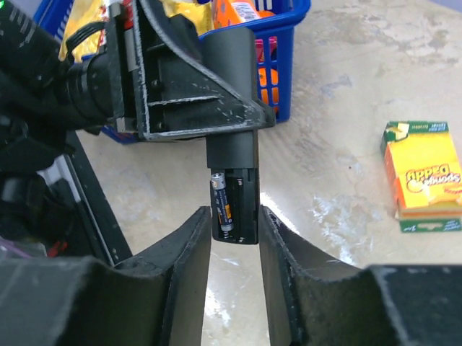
In the pointing direction, the distance still to close between the jaws and the thin battery at column 219, row 184 is 4.1cm.
Horizontally, the thin battery at column 219, row 184 is offset from the gripper to the left.
